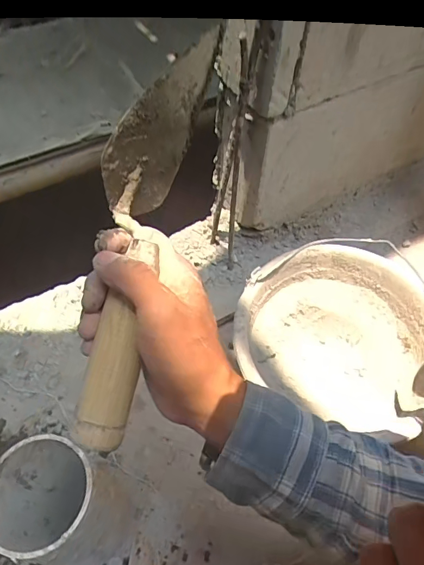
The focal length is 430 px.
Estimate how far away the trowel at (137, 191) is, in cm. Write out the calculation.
Edges: (200, 39), (98, 452)
Real span ~ 28.4 cm
Span in the image = sqrt((200 - 98)**2 + (452 - 39)**2) = 425 px
Distance from the camera = focal length * real span / span in the image = 430 * 28.4 / 425 = 28.7 cm
